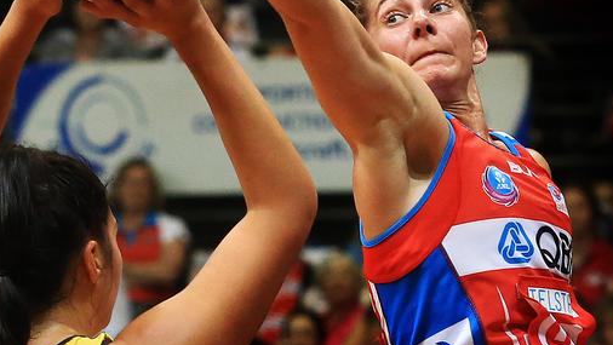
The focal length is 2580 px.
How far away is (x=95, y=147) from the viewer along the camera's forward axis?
15859mm

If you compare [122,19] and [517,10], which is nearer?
[122,19]

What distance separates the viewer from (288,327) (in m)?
14.2

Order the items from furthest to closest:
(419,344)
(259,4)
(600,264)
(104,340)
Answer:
(259,4), (600,264), (419,344), (104,340)

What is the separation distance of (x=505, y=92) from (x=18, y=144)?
11182 mm

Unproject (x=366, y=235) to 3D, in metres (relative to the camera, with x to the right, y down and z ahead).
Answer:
(0.14, 0.14, 5.89)

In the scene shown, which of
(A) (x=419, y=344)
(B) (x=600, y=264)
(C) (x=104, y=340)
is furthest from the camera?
(B) (x=600, y=264)

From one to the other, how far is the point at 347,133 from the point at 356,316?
892 centimetres

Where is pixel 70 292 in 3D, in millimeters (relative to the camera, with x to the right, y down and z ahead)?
(-422, 215, 4619)

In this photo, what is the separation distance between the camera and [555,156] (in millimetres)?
17421

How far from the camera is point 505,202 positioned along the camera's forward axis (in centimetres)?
592

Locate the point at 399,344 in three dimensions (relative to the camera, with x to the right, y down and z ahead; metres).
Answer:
(0.21, 0.39, 5.90)

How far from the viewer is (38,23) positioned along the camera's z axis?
16.6 ft

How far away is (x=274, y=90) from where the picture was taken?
15.8 m

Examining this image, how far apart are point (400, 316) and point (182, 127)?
1011 cm

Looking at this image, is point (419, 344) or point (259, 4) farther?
point (259, 4)

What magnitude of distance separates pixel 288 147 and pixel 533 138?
41.6 ft

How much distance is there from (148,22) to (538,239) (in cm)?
169

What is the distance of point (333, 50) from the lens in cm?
541

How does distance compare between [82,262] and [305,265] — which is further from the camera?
[305,265]

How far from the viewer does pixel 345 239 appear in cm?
1714

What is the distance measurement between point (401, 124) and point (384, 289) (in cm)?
40

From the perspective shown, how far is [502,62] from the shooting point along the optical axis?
15808 millimetres
